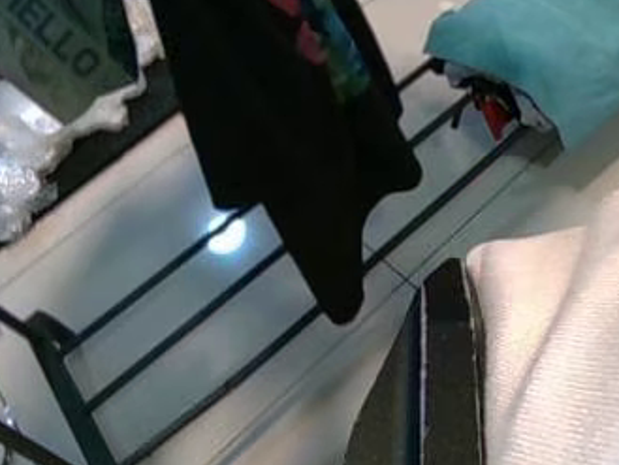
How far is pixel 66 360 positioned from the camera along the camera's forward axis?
1136 millimetres

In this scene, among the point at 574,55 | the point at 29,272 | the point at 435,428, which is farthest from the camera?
the point at 29,272

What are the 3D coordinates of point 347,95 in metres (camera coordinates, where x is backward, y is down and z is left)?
(-0.773, -0.140, -0.039)

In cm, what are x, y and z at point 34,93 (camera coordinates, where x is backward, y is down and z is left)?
(-57.3, -10.1, 19.3)

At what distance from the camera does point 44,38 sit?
56.1 centimetres

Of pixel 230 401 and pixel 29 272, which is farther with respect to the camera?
pixel 29 272

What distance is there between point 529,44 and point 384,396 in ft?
3.142

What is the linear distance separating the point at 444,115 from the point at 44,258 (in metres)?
0.678

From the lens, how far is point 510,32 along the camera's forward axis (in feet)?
3.197

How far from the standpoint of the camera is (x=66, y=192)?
1359 millimetres

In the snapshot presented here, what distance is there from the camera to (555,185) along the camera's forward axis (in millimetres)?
1068

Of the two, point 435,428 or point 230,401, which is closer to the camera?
point 435,428

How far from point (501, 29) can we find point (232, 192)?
521 mm

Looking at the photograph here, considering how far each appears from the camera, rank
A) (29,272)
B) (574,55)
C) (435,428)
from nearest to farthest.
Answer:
(435,428) < (574,55) < (29,272)

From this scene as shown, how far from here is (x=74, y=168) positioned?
54.27 inches

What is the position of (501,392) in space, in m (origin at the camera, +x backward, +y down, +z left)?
(-0.072, 0.015, -0.018)

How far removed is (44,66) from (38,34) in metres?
0.023

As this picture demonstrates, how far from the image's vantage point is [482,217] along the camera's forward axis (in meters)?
1.084

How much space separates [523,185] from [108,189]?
0.694m

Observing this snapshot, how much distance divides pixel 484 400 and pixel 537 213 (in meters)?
1.030

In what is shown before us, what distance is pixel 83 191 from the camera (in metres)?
1.360

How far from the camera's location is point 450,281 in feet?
0.320
